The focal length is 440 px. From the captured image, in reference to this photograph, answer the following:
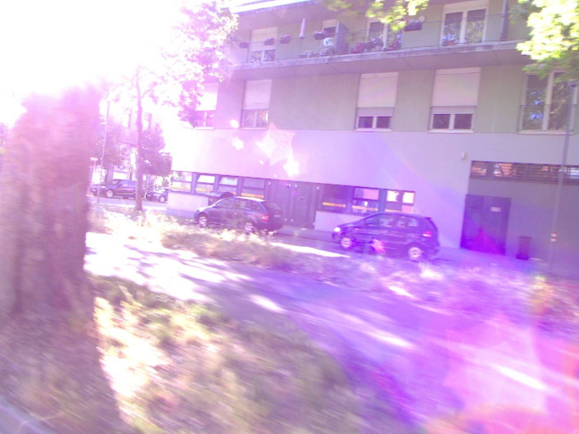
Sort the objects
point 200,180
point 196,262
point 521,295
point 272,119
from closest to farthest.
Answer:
1. point 521,295
2. point 196,262
3. point 272,119
4. point 200,180

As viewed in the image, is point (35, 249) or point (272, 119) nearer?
point (35, 249)

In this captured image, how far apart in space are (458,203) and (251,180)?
1185 centimetres

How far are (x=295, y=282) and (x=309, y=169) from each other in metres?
16.8

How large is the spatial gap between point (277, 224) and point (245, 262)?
9.82 metres

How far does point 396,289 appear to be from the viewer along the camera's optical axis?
683cm

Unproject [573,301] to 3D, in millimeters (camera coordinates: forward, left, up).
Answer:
(6170, -4160, -1184)

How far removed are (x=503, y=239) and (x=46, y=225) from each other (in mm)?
17756

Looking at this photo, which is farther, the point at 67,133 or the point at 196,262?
the point at 196,262

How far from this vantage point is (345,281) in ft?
23.4

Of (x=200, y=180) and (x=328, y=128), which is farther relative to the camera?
(x=200, y=180)

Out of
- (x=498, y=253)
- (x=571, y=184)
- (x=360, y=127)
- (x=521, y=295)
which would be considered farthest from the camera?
(x=360, y=127)

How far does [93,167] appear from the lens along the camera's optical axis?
13.4ft

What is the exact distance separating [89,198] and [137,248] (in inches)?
193

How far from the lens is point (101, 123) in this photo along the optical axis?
4052mm

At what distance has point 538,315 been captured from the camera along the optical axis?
19.2 ft

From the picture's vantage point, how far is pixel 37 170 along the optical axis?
3.75 m

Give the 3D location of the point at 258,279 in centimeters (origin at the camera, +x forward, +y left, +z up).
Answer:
(679, 48, -93)

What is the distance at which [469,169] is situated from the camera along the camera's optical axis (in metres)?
18.7

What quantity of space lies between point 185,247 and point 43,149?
5683 mm

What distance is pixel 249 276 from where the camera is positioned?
6.99 m

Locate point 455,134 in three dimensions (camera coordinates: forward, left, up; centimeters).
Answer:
(1908, -742, 355)

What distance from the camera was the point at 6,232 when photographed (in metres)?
3.73
